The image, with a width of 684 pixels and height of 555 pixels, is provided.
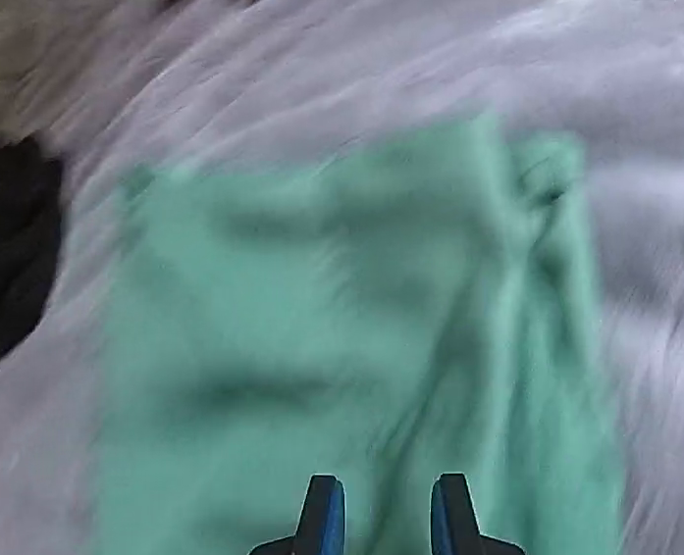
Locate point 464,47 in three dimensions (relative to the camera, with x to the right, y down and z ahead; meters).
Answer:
(0.056, -0.110, 0.269)

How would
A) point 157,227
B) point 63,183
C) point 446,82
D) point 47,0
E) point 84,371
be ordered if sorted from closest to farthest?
point 446,82 → point 157,227 → point 84,371 → point 63,183 → point 47,0

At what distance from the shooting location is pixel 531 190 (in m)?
0.195

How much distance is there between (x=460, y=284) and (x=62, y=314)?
384 mm

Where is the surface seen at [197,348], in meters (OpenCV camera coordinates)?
(-0.063, 0.030, 0.256)

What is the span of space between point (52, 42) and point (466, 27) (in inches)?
48.64

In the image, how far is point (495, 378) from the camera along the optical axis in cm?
16.6

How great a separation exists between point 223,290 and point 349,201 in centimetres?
7.1

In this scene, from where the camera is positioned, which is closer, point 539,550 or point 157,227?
point 539,550

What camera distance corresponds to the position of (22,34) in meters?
1.279

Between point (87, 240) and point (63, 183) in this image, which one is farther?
point (63, 183)

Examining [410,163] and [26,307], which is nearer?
[410,163]

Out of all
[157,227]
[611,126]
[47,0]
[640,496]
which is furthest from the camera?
[47,0]

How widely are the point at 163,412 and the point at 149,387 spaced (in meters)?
0.016

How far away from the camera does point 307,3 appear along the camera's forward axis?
41.0 centimetres

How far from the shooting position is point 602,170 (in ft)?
0.627

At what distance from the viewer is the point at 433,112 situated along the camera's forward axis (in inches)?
9.89

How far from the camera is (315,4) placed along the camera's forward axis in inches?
15.75

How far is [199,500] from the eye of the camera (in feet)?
0.761

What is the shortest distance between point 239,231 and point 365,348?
0.100m

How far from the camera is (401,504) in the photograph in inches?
6.76

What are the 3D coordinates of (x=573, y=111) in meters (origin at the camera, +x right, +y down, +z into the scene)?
(0.083, -0.063, 0.205)

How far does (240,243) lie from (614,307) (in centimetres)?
16.4
